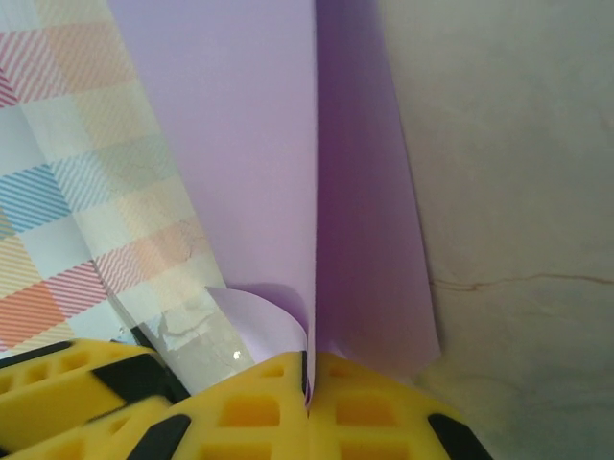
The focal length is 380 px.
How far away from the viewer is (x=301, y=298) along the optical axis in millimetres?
108

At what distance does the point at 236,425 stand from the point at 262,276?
5.5 centimetres

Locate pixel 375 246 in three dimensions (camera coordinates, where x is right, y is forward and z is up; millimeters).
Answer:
(14, 74, -3)

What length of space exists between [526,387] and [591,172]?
0.038m

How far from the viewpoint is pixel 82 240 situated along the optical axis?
627 mm

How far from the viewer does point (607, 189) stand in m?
0.042

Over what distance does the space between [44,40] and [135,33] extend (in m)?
0.149

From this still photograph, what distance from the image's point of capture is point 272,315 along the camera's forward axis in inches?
5.04

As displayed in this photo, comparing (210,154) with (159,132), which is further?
(159,132)

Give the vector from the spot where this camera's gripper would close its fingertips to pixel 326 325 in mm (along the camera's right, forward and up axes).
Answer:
(5, 5, 11)

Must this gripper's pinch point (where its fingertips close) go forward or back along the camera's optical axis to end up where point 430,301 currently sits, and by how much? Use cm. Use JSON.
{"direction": "back", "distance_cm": 2.4}

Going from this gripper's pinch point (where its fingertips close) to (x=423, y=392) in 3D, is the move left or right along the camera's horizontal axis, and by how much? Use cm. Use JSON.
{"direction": "right", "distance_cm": 2.6}

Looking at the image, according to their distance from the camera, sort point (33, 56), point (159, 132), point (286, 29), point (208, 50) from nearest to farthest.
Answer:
point (286, 29) → point (208, 50) → point (159, 132) → point (33, 56)

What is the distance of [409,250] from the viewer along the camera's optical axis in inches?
2.67

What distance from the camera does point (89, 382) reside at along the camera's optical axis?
0.427ft

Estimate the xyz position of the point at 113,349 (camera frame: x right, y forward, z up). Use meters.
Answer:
(-0.073, 0.145, -0.046)

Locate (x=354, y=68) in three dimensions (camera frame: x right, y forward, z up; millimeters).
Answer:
(8, 61, 26)

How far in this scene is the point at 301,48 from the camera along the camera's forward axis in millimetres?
67

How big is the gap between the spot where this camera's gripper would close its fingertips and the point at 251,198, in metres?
0.049

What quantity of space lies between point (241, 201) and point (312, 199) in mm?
35

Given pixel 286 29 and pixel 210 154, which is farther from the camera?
pixel 210 154

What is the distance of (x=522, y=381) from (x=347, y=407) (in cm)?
3.0

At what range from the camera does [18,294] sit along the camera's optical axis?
1.939 ft

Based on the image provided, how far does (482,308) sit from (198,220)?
111 millimetres

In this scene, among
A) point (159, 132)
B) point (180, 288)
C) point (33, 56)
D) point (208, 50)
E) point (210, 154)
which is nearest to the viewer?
point (208, 50)

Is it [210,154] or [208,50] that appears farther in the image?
[210,154]

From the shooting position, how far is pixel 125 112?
161 mm
